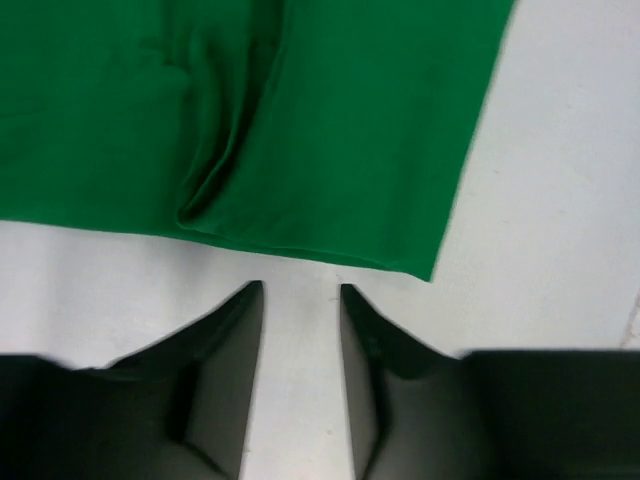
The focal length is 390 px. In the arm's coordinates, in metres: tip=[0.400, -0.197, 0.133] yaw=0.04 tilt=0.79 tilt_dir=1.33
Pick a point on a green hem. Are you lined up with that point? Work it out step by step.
Green hem: at (330, 120)
Where the gripper would land, going straight down: (263, 251)
Gap right in the picture ~ 0.040 m
Gap up in the picture ~ 0.080 m
Picture right, in the arm's axes = (cos(yaw), sin(yaw)) = (cos(0.04), sin(0.04)) = (0.999, 0.040)
Picture up, in the arm's axes = (-sin(yaw), cos(yaw)) = (-0.040, 0.999)
Move = gap right * picture right + gap up * picture up = 0.040 * (0.999, 0.040) + 0.080 * (-0.040, 0.999) = (0.037, 0.082) m
Target = tip + move = (0.400, -0.197) + (0.037, 0.082) = (0.437, -0.115) m
Distance to move = sqrt(0.037**2 + 0.082**2) = 0.090 m
Lined up (within 0.02 m)? 0.090 >= 0.02, so no
